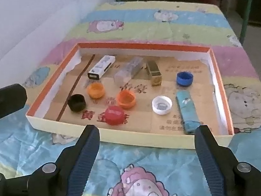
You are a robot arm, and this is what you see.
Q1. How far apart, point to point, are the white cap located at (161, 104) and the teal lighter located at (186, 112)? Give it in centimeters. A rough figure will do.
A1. They're about 4 cm apart.

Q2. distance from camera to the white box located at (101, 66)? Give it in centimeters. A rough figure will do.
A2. I'd estimate 38 cm.

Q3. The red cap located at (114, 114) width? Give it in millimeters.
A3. Best guess: 32 mm.

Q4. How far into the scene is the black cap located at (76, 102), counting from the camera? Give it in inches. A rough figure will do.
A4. I'd say 12 in.

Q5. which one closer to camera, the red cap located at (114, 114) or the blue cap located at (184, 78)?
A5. The red cap is closest.

